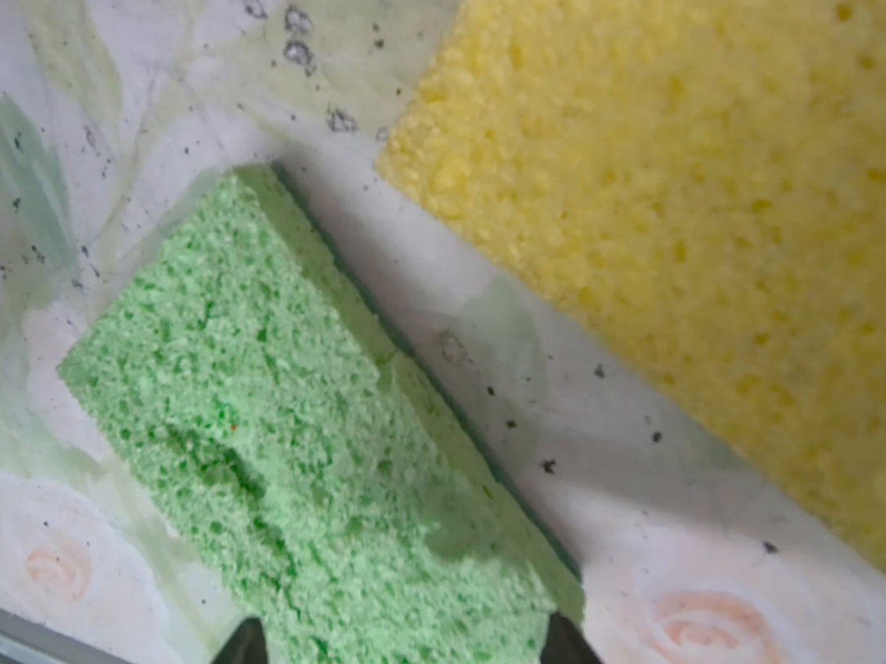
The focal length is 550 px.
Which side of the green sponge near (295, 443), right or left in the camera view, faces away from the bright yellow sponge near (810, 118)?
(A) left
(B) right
A
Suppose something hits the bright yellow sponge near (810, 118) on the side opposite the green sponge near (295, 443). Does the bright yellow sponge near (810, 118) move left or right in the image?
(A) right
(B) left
B
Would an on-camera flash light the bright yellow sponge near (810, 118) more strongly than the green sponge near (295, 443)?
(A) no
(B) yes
B
